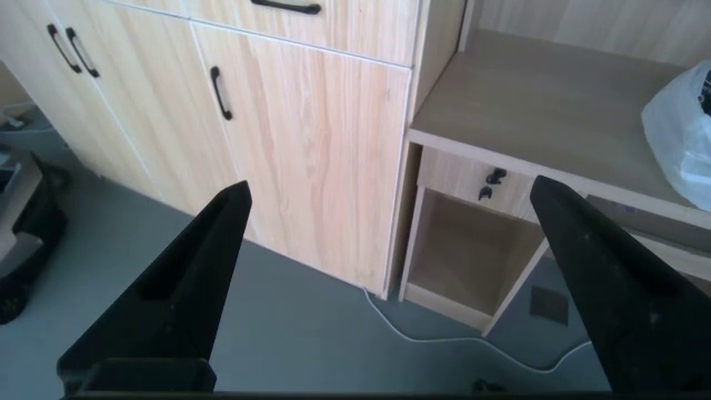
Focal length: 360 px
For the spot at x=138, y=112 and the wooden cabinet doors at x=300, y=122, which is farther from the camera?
the spot at x=138, y=112

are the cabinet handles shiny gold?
No, they're black

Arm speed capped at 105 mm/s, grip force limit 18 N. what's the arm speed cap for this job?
105 mm/s

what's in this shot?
Two gripper fingers in front of light wood cabinets and a desk with a plastic bag on top, with a white cable running along the floor.

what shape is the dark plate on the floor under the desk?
Roughly square

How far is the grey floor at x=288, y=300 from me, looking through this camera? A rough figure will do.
1112 millimetres

